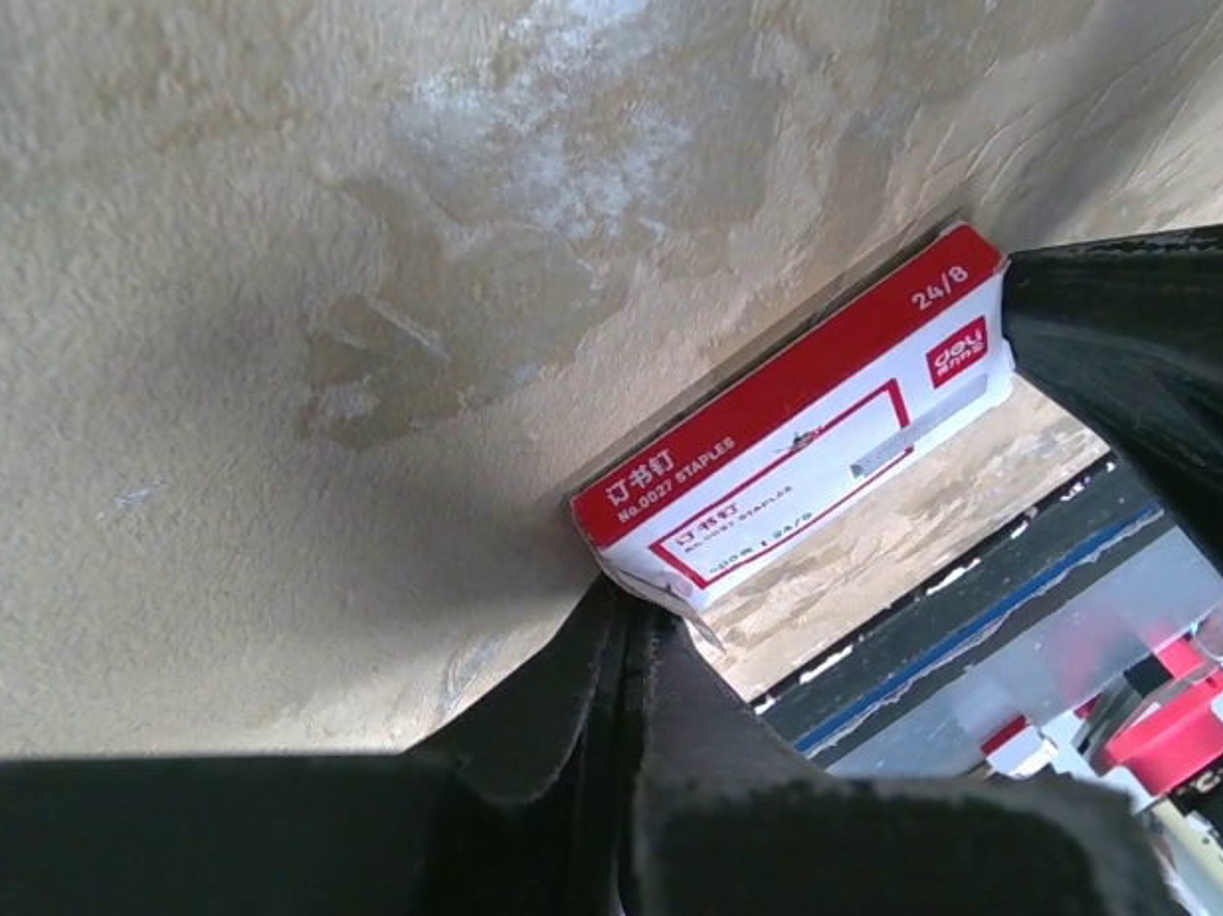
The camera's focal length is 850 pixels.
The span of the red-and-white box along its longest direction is 6.9cm.
